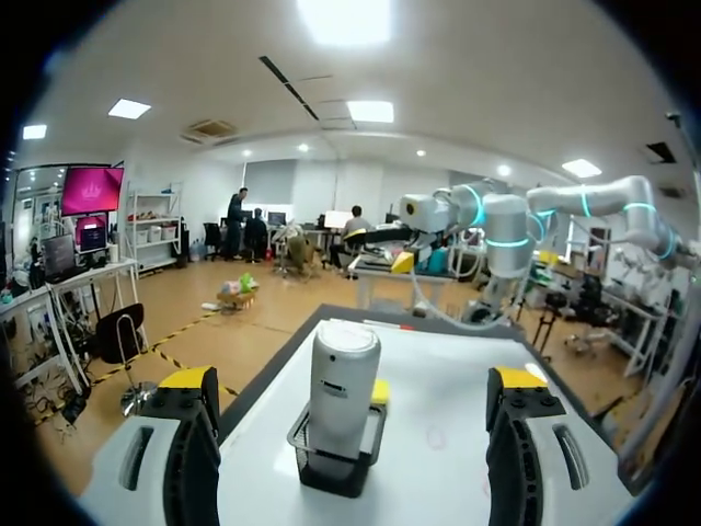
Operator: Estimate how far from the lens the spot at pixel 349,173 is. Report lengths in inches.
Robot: Approx. 185.1 in.
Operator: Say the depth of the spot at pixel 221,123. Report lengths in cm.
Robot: Approx. 276.2 cm.
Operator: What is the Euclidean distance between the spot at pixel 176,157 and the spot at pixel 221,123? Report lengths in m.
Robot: Approx. 1.512 m.
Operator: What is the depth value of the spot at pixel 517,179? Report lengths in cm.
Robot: Approx. 394.1 cm.
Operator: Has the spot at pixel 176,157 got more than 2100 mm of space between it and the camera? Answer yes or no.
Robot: Yes.
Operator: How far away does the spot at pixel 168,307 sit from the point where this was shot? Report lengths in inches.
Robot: Approx. 80.2 in.
